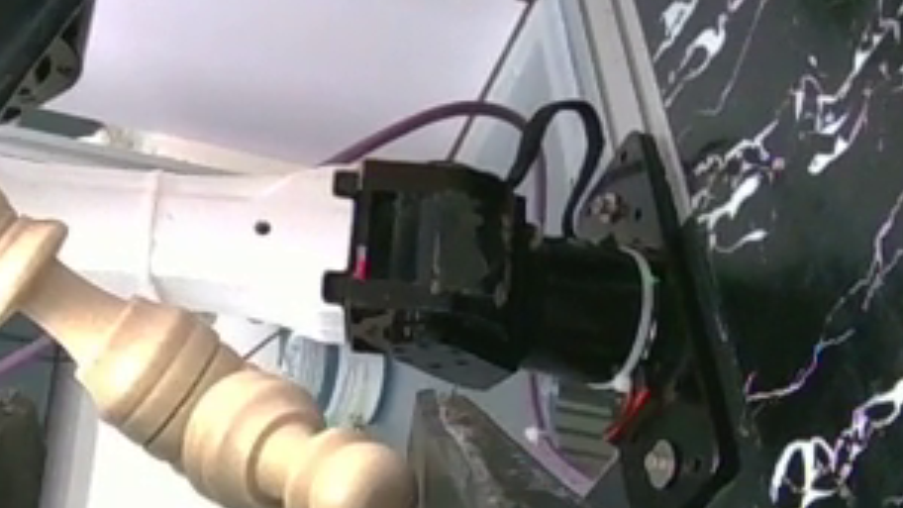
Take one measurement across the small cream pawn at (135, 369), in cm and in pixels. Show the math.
Actual span ≈ 1.5 cm
Edges: (102, 418), (175, 310)
Span in the image = √((175 - 102)² + (418 - 310)²) = 130 px
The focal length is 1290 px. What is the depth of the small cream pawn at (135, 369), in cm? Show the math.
Distance = focal length × actual span / span in the image = 1290 × 1.5 / 130 = 14.9 cm
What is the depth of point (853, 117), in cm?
46.5
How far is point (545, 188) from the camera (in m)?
0.73
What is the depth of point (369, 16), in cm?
83.2
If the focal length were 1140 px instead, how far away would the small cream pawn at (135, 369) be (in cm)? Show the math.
Distance = focal length × actual span / span in the image = 1140 × 1.5 / 130 = 13.2 cm
